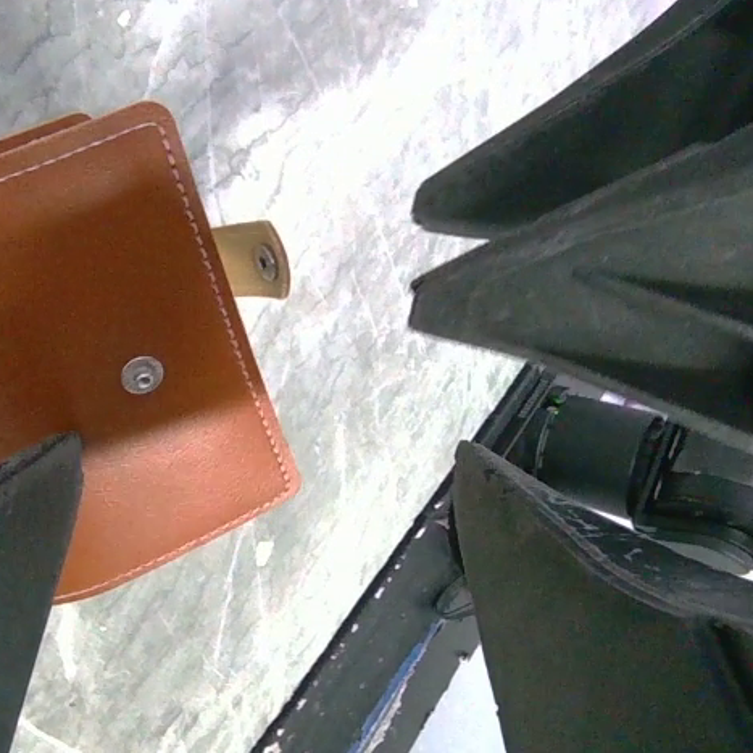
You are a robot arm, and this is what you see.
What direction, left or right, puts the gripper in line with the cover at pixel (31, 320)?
Going by the photo, left.

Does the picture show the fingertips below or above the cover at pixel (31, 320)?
The fingertips appear below the cover at pixel (31, 320) in the picture.

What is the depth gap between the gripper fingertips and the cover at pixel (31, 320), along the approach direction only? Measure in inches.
Estimated 0.6 inches.

